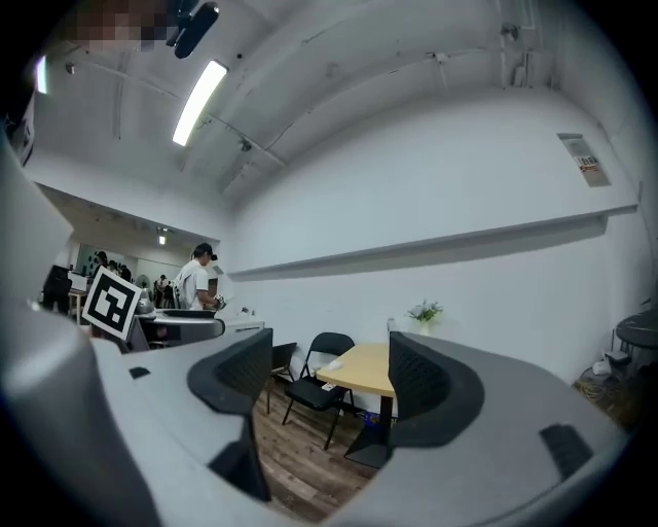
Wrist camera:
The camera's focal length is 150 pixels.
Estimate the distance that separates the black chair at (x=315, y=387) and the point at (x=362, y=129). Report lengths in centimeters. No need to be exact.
252 centimeters
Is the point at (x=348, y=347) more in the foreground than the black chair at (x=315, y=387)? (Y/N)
N
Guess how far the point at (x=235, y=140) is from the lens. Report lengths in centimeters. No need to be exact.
180 centimeters from the camera.
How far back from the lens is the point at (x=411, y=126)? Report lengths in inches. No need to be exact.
It's 44 inches away.
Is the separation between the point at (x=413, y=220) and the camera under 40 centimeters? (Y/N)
N
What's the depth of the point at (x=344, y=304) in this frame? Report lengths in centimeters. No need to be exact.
I'd estimate 134 centimeters.
